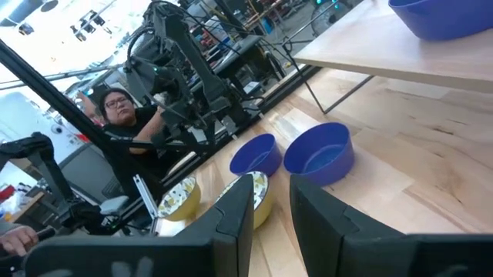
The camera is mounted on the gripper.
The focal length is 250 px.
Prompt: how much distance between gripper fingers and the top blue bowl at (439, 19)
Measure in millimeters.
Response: That's about 199 mm.

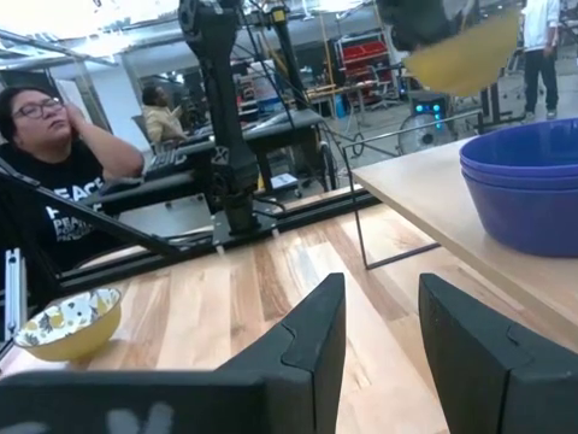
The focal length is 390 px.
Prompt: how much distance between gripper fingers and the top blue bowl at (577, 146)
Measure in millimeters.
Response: That's about 241 mm.

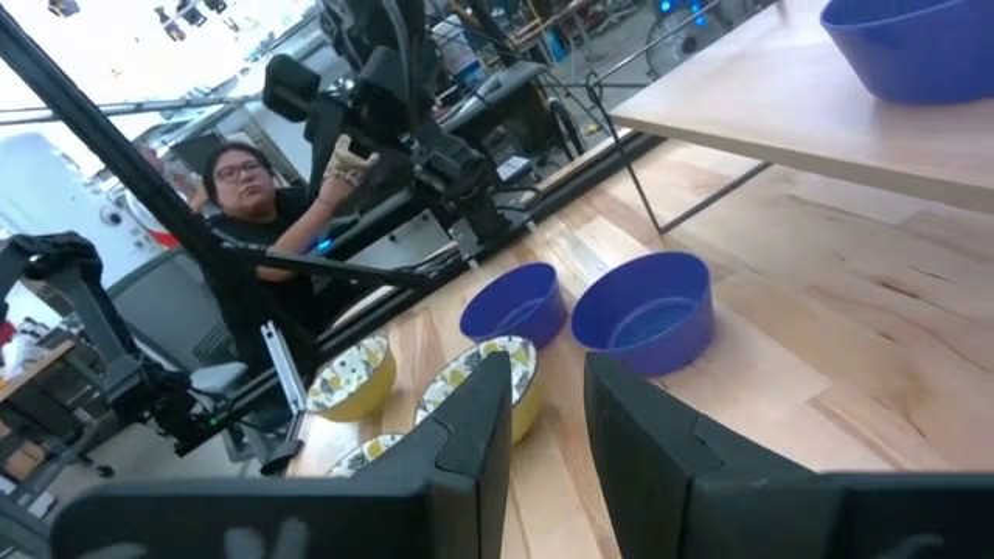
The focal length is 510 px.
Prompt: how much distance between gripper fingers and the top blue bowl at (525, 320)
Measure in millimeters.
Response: That's about 392 mm.

